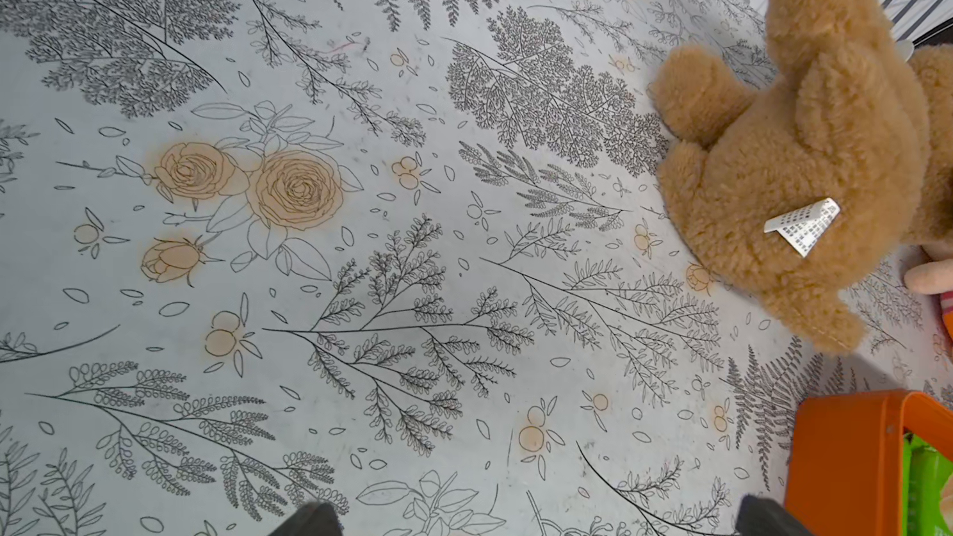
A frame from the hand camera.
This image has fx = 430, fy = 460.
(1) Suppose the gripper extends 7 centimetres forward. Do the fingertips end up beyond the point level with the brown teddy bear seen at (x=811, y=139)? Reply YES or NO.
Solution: NO
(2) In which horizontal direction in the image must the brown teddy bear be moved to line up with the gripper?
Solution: left
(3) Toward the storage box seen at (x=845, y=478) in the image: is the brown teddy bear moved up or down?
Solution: down
